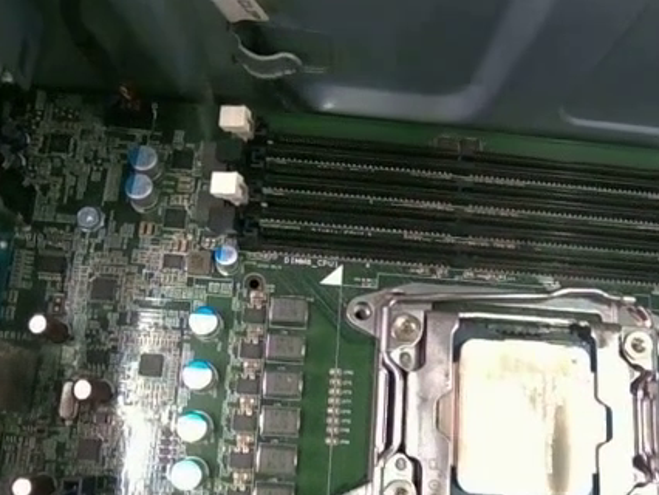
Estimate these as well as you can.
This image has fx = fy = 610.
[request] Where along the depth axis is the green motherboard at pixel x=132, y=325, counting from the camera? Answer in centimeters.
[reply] 17.8 cm
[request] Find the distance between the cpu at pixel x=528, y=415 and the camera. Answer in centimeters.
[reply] 16.9 cm
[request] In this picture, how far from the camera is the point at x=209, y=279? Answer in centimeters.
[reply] 18.3 cm
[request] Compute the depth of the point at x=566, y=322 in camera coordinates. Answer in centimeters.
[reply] 18.0 cm
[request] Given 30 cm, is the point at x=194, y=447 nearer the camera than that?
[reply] yep
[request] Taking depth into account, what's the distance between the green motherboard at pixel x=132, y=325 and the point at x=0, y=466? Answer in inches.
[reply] 2.0 in
